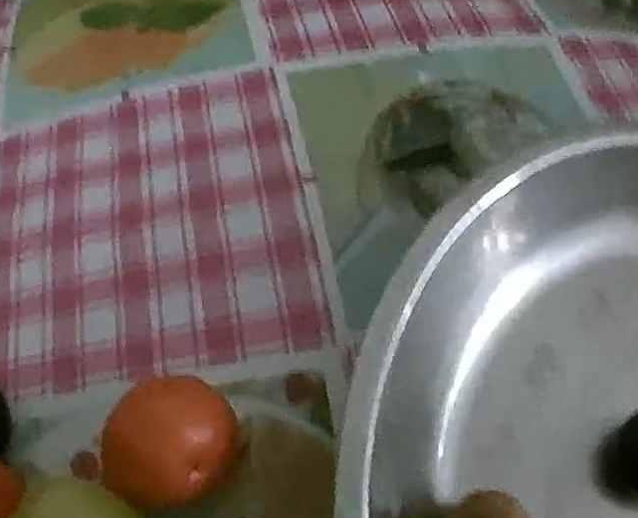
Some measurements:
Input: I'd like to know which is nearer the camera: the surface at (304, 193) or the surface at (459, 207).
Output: surface at (459, 207)
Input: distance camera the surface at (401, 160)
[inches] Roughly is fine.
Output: 8
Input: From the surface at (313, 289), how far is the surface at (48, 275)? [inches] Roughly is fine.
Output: 4
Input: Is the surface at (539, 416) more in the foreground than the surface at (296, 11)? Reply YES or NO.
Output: YES
